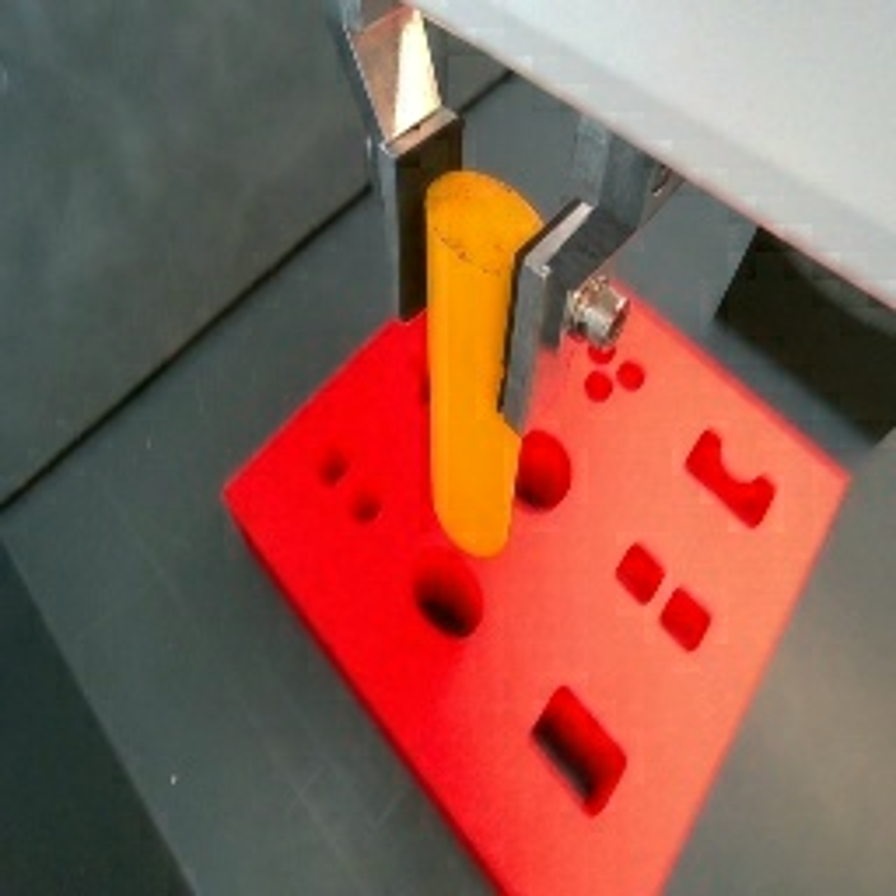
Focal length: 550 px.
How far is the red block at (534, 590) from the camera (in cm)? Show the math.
True span ≈ 22.8 cm
Edge pixels: (393, 740), (729, 383)
Span in pixels = √((729 − 393)² + (740 − 383)²) = 490 px
Distance = focal length × true span / span in pixels = 550 × 22.8 / 490 = 25.6 cm
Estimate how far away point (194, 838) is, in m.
0.253
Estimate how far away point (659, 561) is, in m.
0.261
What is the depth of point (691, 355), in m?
0.312
